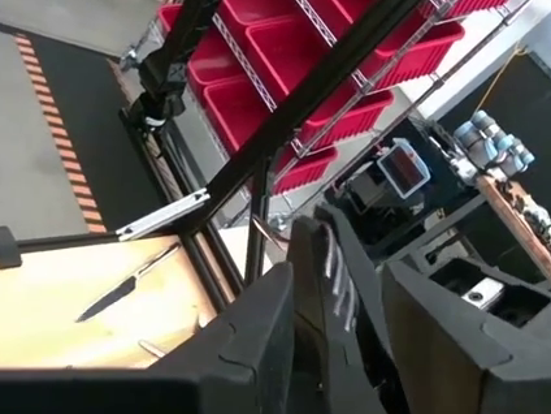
- Work out how far the slim strip @ column 334, row 284 is from the camera's viewpoint.
a. 0.13 meters
b. 0.07 meters
- a
- Along the optical axis, what's the offset from the surface at column 416, row 164 to the surface at column 549, row 69?
a. 1.30 meters
b. 0.62 meters
c. 0.90 meters
- a
- What's the distance to the surface at column 459, row 175 from the camera position?
a. 2.61 meters
b. 3.98 meters
- a
- Okay, the surface at column 387, row 149 versus the surface at column 364, row 327: which one's closer to the camera?
a. the surface at column 364, row 327
b. the surface at column 387, row 149
- a
- Camera distance of the surface at column 490, row 77?
a. 0.90 meters
b. 4.27 meters
c. 1.96 meters
- b
- Camera-to-surface at column 542, row 254 range?
a. 2.31 meters
b. 0.80 meters
c. 3.92 meters
d. 1.36 meters
- a
